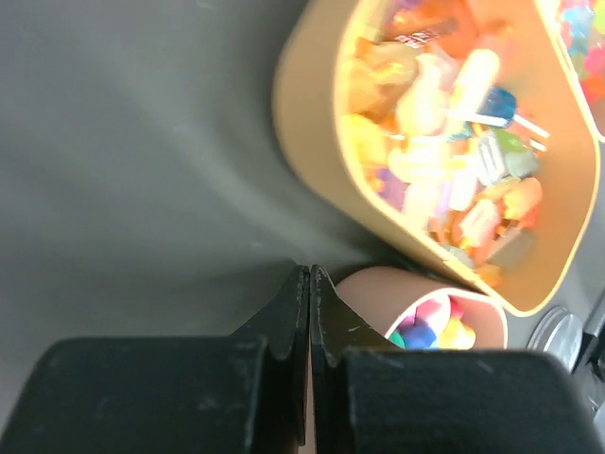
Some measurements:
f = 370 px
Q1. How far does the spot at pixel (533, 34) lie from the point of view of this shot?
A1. 14.4 cm

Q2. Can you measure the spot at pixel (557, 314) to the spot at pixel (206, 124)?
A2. 32.7 cm

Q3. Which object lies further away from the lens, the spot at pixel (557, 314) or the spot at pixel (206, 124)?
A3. the spot at pixel (557, 314)

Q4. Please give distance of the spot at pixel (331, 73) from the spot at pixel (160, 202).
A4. 6.5 cm

